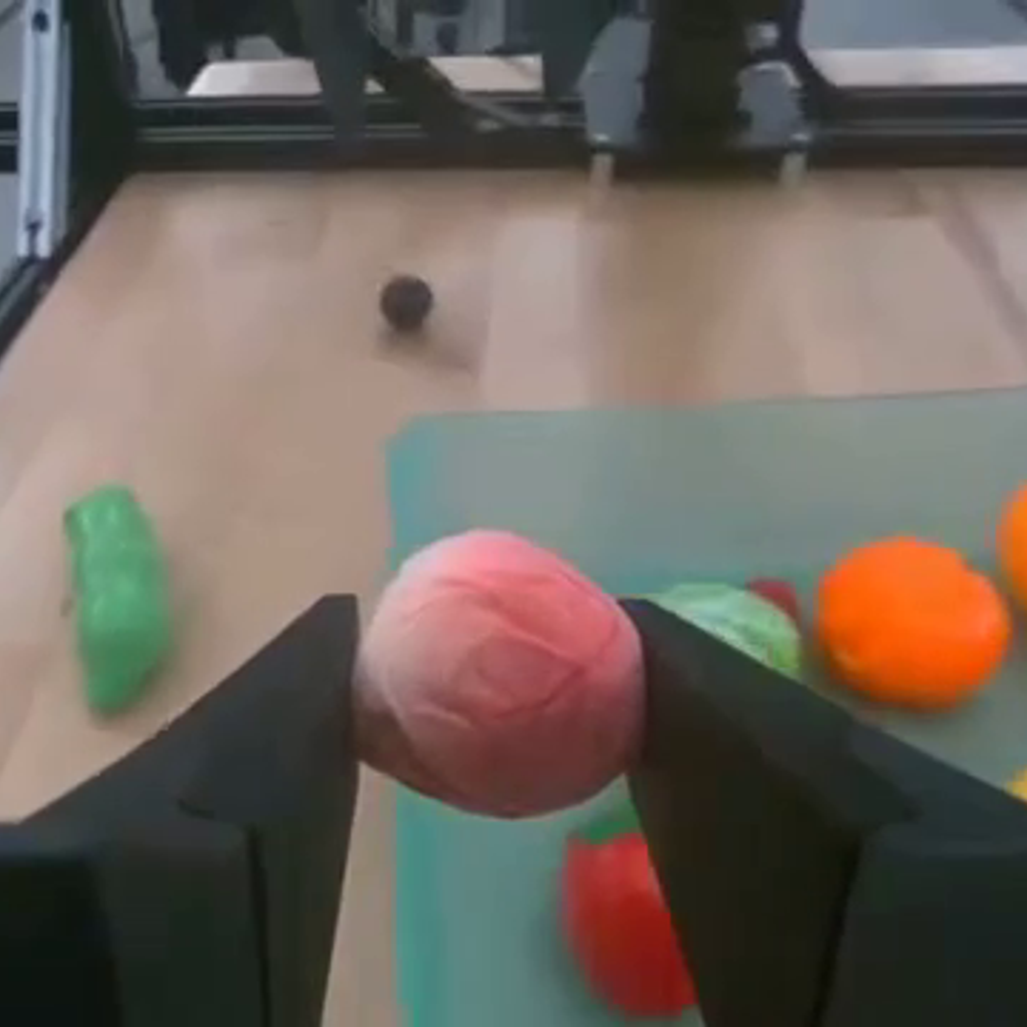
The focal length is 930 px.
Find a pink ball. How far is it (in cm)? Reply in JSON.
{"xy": [497, 674], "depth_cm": 8.3}
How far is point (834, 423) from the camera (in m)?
0.29
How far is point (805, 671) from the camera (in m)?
0.29
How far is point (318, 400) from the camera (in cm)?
40.9
